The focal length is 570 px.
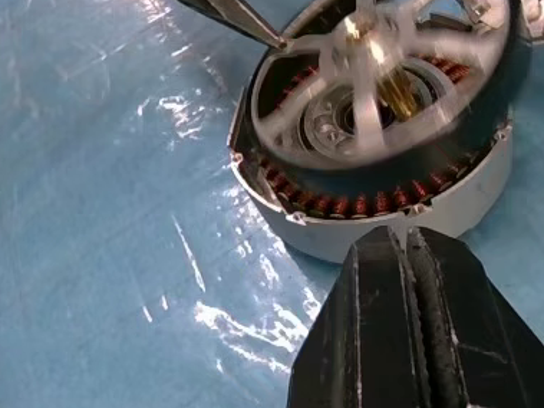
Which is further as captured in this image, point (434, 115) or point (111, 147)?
point (111, 147)

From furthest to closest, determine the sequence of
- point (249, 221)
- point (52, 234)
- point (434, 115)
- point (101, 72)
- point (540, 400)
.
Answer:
point (101, 72) → point (52, 234) → point (249, 221) → point (434, 115) → point (540, 400)

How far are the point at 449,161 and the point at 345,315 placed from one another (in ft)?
0.299

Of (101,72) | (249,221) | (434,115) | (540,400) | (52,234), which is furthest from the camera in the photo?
(101,72)

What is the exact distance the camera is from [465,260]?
79 millimetres

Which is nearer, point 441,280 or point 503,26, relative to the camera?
point 441,280

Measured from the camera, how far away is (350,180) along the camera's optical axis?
0.507 feet

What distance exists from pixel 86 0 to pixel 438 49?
26.6 centimetres

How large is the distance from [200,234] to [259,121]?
6.6cm

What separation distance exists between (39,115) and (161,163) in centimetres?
9.1

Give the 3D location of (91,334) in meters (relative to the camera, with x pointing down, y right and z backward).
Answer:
(0.047, -0.065, -0.217)

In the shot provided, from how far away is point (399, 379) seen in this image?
6.1cm

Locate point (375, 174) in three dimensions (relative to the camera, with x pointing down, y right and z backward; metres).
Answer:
(-0.008, 0.028, -0.152)

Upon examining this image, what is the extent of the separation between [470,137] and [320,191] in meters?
0.044

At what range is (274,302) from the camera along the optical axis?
0.194 metres

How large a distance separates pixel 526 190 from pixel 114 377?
15.5 centimetres

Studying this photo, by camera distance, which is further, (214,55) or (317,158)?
(214,55)

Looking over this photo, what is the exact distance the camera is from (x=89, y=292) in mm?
229

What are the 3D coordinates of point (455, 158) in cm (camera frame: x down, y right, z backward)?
(-1.2, 5.0, -15.1)

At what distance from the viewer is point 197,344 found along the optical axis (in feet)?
0.651

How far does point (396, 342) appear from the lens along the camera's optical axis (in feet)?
0.217

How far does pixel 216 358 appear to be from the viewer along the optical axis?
193 mm

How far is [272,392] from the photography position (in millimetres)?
179
